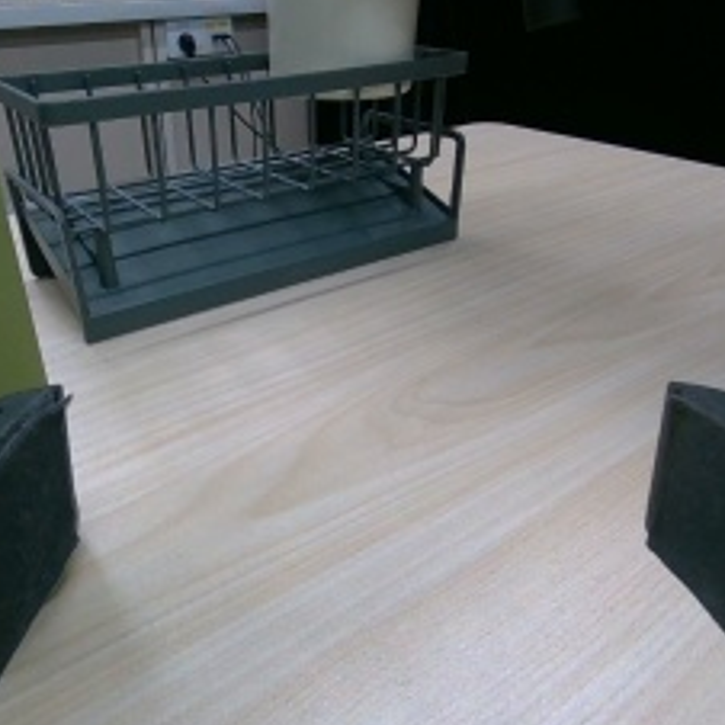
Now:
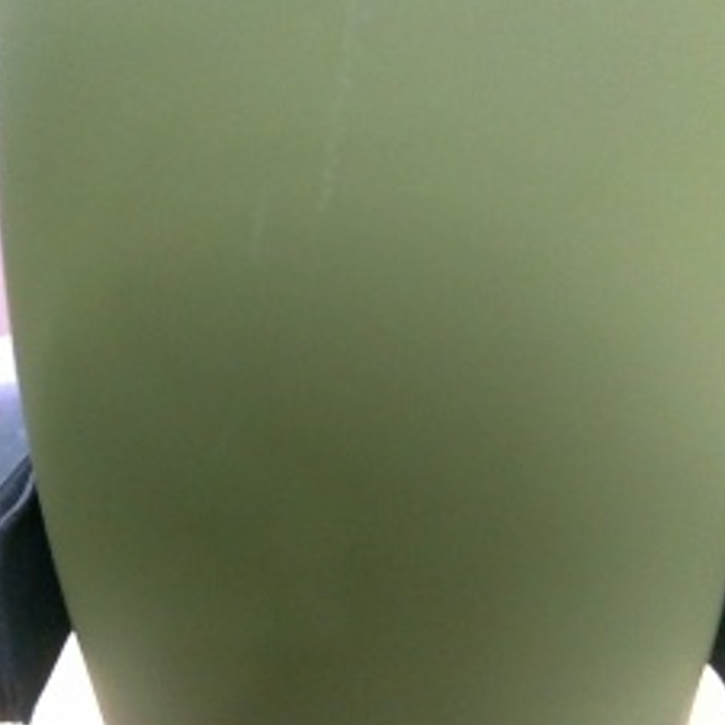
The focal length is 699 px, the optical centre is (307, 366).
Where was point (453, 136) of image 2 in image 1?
out of view
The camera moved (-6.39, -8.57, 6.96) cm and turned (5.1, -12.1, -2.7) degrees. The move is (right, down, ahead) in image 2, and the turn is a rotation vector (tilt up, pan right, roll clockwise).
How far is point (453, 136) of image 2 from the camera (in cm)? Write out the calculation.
In image 1: out of view, so can't triangulate
Estimated depth ~ 4.5 cm
